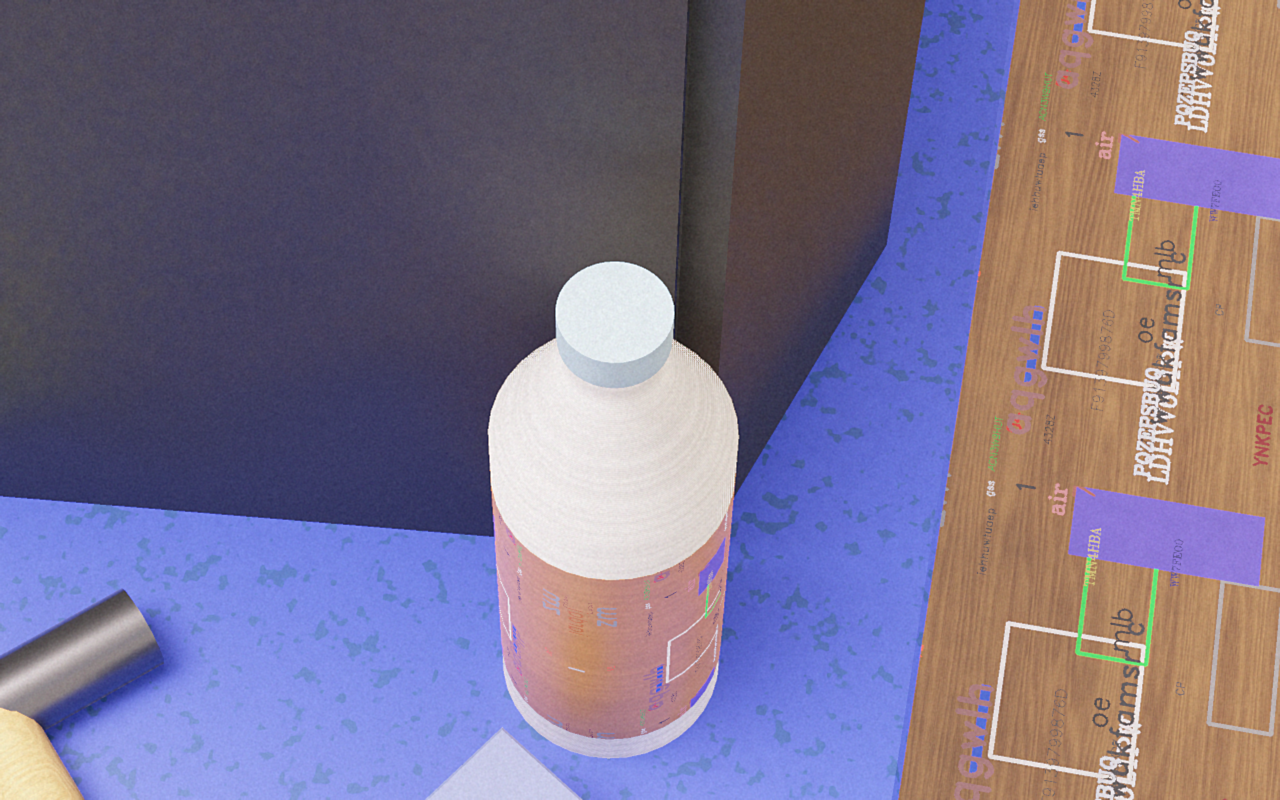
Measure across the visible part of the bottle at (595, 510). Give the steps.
Real size ~ 6.6 cm
Edges: (493, 510), (731, 510)
Size in pixels = 731 - 493 = 238 px
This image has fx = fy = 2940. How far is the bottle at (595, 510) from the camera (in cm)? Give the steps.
Distance from the camera = focal length * real size / size in pixels = 2940 * 6.6 / 238 = 81.5 cm
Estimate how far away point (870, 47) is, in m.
0.84
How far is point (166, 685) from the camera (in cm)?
92.3
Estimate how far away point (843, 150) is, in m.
0.87
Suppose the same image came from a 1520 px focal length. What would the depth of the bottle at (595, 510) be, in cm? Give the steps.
Distance from the camera = focal length * real size / size in pixels = 1520 * 6.6 / 238 = 42.2 cm
